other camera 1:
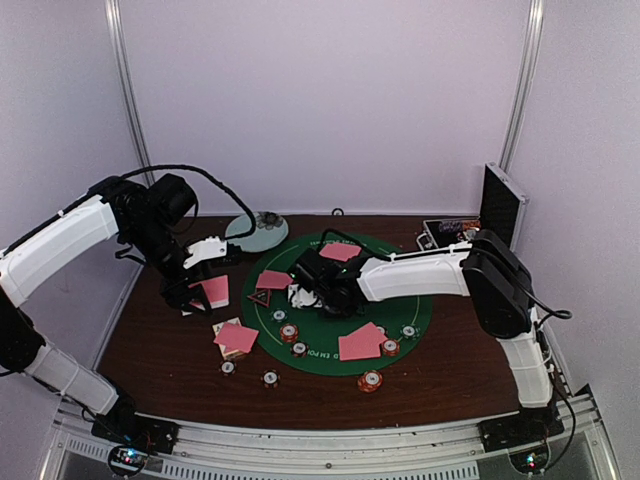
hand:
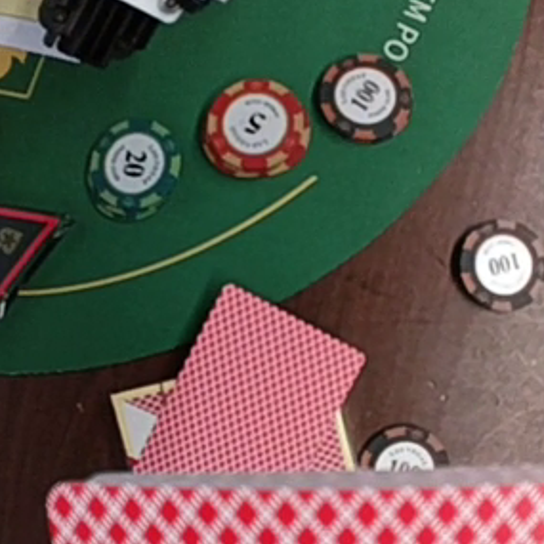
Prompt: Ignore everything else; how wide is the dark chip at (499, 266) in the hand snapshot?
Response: Around 4.0 cm.

